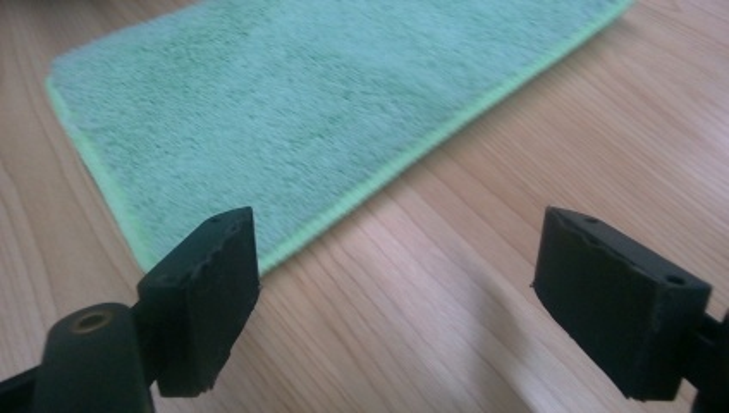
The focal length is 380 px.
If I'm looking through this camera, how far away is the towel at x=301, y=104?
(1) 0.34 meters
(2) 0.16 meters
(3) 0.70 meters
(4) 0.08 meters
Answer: (2)
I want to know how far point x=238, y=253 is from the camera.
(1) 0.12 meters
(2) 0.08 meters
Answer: (2)
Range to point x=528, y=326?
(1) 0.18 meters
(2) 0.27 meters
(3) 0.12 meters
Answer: (3)
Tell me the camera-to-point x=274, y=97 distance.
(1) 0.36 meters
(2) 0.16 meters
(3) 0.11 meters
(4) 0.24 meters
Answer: (2)
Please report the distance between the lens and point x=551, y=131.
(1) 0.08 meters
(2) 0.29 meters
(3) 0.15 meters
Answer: (3)
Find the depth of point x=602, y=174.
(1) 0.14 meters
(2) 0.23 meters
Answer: (1)
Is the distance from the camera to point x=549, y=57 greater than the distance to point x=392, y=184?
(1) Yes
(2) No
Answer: (1)
